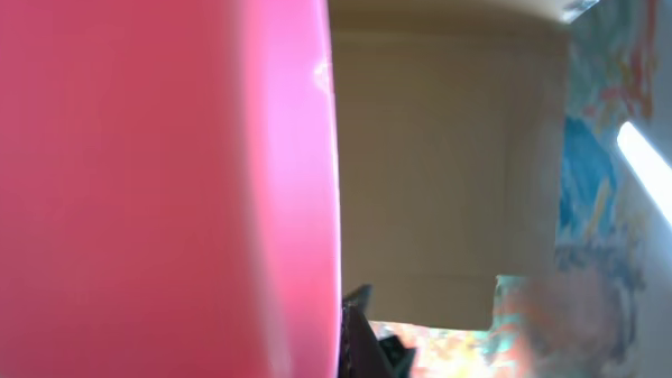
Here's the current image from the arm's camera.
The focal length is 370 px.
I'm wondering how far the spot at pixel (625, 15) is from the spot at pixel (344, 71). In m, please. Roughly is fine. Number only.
2.89
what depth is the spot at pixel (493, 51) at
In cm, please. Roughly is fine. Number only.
96
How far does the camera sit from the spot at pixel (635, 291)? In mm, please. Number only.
2413
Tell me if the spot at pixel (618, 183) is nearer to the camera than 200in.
Yes.
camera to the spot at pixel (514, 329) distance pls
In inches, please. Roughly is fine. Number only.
95
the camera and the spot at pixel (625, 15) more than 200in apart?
No.
